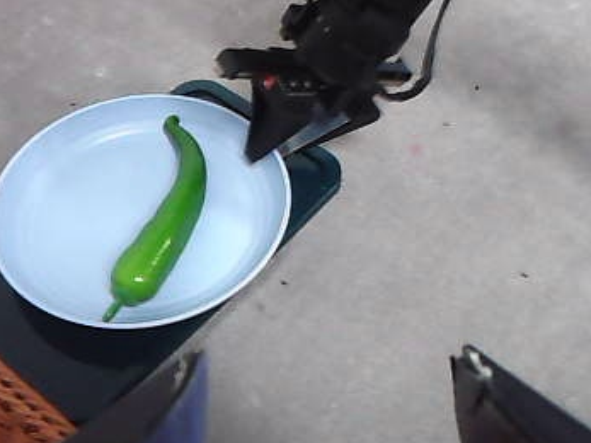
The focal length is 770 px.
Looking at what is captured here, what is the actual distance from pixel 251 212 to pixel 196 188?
4.2cm

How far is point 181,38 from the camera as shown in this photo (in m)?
0.69

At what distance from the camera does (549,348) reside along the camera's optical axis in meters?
0.50

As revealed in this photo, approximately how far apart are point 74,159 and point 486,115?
32.6 cm

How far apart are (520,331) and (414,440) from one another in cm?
10.7

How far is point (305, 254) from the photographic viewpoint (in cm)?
54.3

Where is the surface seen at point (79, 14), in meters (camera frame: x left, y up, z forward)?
(0.193, 0.185, 0.704)

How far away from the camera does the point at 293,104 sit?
1.647 feet

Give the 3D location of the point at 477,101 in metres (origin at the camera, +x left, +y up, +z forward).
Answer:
(-0.151, 0.100, 0.636)

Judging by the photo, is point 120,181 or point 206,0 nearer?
point 120,181

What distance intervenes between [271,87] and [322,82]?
3.3 centimetres

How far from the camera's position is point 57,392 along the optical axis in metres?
0.48

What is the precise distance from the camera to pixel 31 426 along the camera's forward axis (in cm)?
40.6

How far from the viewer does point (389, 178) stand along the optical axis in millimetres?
585

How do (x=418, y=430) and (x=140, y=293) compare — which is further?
(x=140, y=293)

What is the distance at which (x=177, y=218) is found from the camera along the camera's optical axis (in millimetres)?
534

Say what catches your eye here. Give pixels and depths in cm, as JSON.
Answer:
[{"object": "plate", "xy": [65, 200], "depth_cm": 56.9}, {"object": "pepper", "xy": [162, 225], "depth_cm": 52.8}]

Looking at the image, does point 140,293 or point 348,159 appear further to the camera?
point 348,159
